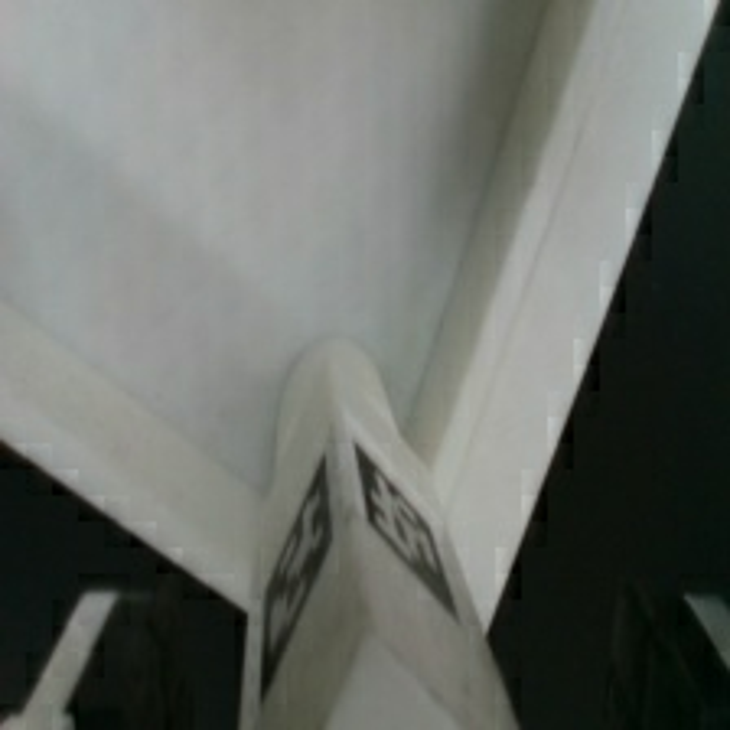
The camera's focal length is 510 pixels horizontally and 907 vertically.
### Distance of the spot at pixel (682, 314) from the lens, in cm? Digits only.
16.3

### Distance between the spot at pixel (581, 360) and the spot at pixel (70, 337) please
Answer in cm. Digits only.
13.5

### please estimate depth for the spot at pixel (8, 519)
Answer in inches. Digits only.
5.7

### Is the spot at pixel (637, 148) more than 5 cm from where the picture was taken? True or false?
True

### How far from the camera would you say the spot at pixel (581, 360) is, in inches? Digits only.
5.2

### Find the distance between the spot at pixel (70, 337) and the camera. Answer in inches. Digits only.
5.5

